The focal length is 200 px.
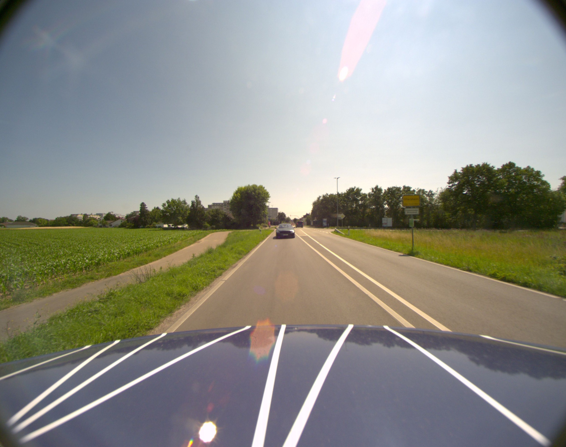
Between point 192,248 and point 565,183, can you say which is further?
point 565,183

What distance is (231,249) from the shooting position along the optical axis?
10869 millimetres

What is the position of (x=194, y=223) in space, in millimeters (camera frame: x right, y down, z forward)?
(-33613, -955, 74388)

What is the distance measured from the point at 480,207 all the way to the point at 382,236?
3097cm

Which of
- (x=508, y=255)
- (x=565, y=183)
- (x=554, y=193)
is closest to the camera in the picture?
(x=508, y=255)

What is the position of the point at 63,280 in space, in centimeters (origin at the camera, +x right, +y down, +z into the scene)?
(-900, 224, 812)

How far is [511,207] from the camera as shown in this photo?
40841 mm

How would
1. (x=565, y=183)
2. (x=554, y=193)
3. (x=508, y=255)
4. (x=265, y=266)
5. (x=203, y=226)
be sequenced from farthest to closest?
(x=203, y=226) > (x=565, y=183) > (x=554, y=193) > (x=508, y=255) > (x=265, y=266)

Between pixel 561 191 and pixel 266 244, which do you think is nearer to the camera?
pixel 266 244

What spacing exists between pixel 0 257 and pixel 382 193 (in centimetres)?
6804

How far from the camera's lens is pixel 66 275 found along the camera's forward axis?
8970 mm

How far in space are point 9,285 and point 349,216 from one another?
58858 millimetres

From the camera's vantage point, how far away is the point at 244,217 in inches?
2473

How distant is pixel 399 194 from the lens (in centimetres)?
5480

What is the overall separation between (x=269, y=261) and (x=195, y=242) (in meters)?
16.4

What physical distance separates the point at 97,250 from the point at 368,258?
23.5 m

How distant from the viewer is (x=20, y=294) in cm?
642

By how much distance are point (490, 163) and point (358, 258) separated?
5134 cm

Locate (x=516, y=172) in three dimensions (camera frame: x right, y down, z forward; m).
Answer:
(48.00, -10.95, 40.98)

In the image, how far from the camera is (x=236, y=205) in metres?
61.4

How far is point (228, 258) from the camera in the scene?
886 centimetres

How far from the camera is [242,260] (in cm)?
896

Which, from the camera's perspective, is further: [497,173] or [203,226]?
[203,226]
